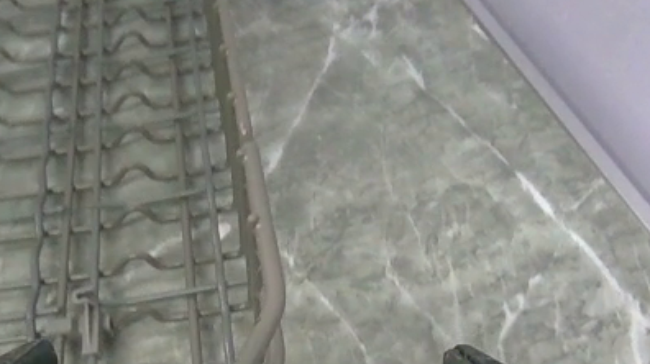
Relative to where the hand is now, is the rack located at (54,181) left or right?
left
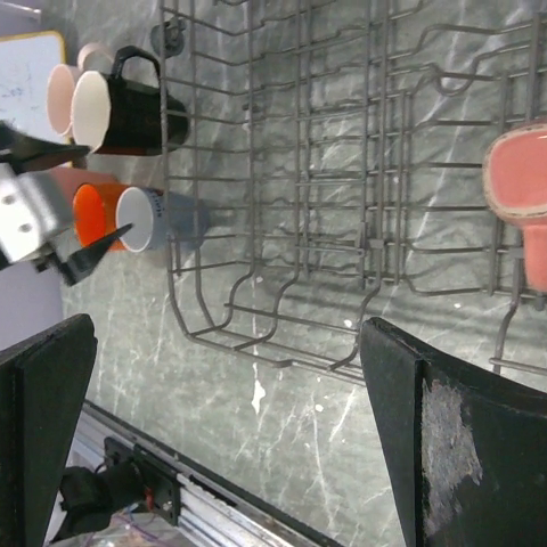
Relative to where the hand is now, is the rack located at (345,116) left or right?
right
